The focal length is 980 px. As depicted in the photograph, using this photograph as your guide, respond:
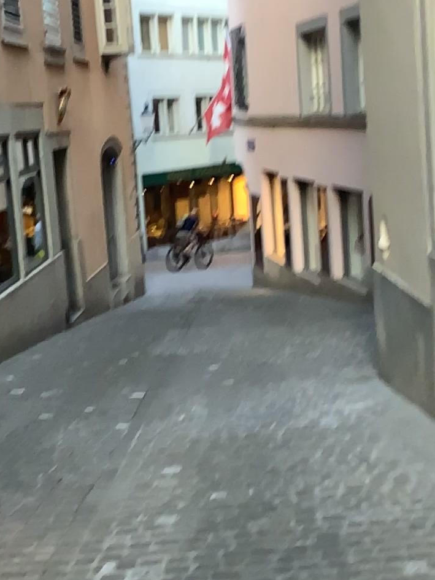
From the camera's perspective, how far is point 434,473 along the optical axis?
470 cm

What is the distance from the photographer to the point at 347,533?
4037 mm

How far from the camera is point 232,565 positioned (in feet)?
12.5

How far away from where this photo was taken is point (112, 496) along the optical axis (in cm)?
492
